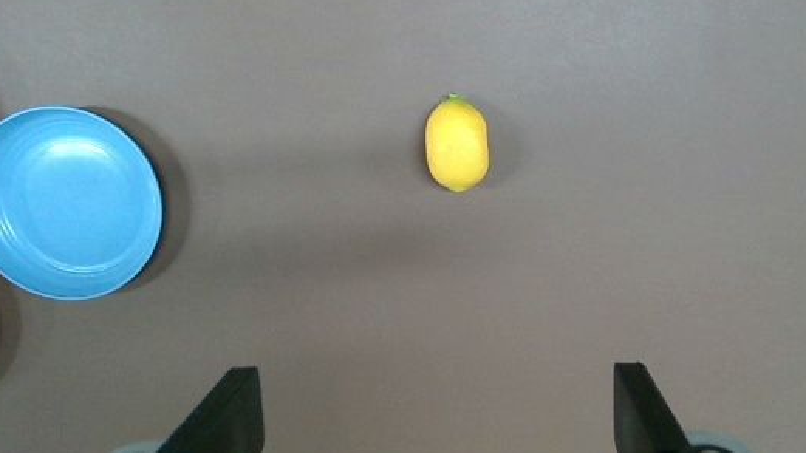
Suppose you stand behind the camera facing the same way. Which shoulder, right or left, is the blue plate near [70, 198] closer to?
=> left
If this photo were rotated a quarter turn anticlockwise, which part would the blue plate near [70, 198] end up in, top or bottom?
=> bottom
